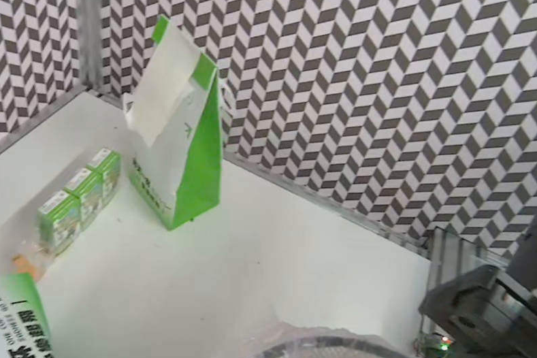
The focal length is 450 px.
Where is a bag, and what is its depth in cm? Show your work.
Pixel: (170, 111)
Edges: (168, 20), (178, 225)
Size in pixels = sqrt((178 - 168)**2 + (225 - 20)**2) = 205 px
True size ~ 27.9 cm
Distance = focal length * true size / size in pixels = 450 * 27.9 / 205 = 61.2 cm
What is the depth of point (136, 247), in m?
0.656
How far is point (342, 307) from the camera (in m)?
0.649
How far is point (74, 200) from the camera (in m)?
0.608
